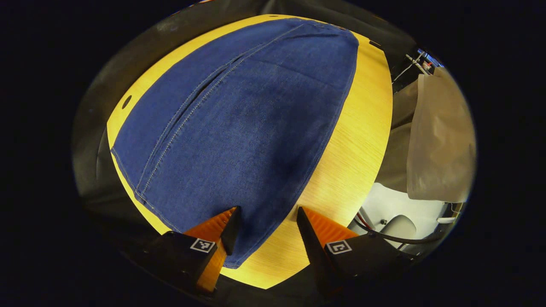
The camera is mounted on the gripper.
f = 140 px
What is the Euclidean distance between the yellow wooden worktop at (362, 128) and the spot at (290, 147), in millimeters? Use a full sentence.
The Euclidean distance from the yellow wooden worktop at (362, 128) to the spot at (290, 147) measures 105 millimeters.

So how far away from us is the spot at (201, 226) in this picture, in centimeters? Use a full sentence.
The camera is separated from the spot at (201, 226) by 8 centimeters.

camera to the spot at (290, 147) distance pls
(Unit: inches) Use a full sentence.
From the viewpoint of this photo, the spot at (290, 147) is 5 inches away.

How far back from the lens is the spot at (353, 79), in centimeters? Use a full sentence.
Looking through the camera, the spot at (353, 79) is about 16 centimeters away.

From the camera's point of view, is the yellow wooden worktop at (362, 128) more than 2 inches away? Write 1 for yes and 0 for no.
1

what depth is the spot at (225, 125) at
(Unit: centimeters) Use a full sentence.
Measured from the camera, the spot at (225, 125) is 13 centimeters away.

